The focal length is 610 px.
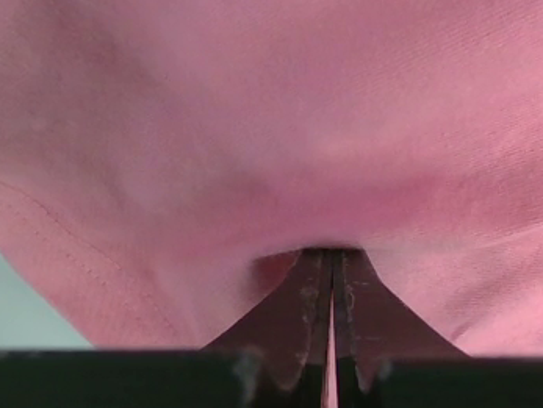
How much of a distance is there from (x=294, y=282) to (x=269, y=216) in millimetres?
32

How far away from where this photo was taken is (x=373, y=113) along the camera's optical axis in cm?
11.7

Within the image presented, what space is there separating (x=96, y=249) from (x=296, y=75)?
7.7 cm

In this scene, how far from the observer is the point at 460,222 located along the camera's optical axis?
13.2 cm

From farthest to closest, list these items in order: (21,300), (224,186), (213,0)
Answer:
(21,300), (224,186), (213,0)

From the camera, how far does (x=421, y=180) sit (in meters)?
0.127

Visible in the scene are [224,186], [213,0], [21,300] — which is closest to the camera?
[213,0]

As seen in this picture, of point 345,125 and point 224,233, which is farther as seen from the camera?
point 224,233

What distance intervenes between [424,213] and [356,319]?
48mm

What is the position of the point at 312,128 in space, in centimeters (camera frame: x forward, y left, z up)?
(12.3, -0.8, 1.5)

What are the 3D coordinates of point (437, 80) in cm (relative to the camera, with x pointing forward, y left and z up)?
(10.9, -3.1, 2.3)

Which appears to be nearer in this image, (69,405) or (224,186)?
(69,405)

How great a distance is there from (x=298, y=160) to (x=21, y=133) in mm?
63

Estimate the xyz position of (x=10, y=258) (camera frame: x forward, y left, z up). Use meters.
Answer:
(0.169, 0.068, -0.014)

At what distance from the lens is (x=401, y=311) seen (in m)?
0.094

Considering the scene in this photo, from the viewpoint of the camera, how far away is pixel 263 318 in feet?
0.307

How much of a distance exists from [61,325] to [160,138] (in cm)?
9.9

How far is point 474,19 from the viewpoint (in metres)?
0.100

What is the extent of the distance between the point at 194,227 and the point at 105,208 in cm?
2.3

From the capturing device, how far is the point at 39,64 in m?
0.128

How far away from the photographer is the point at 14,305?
0.680ft

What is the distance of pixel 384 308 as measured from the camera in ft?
0.314
